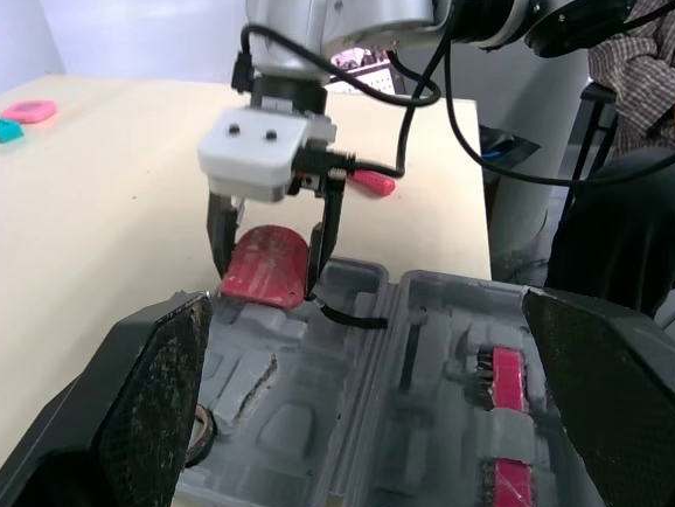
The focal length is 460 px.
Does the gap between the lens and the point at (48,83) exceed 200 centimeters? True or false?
False

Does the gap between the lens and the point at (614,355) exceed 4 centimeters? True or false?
True

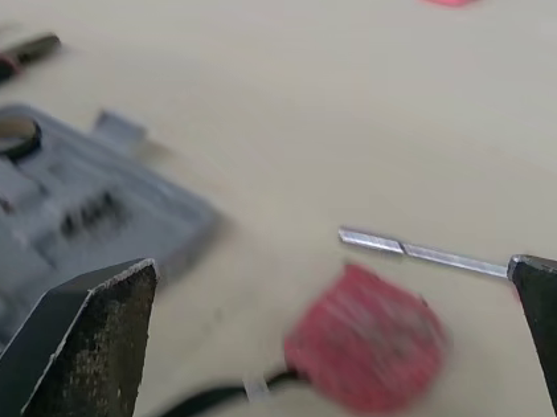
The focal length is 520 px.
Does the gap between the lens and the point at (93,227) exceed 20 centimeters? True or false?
True

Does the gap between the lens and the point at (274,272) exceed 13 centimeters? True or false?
True

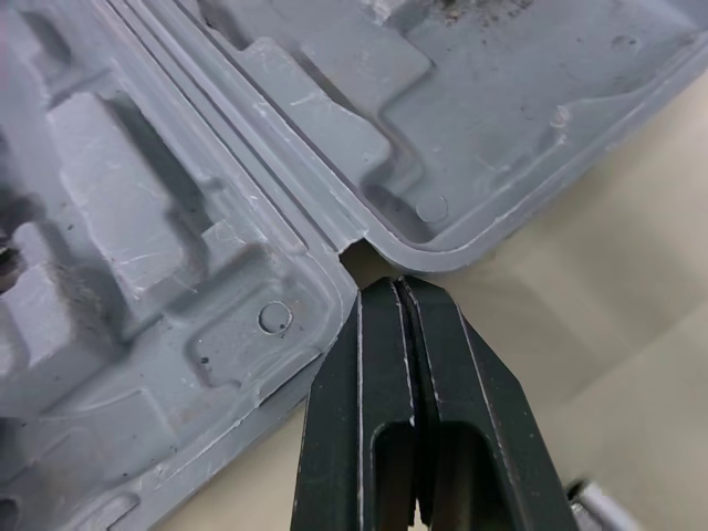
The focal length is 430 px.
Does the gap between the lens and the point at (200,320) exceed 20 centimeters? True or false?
False

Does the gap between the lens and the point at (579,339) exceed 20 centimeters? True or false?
False

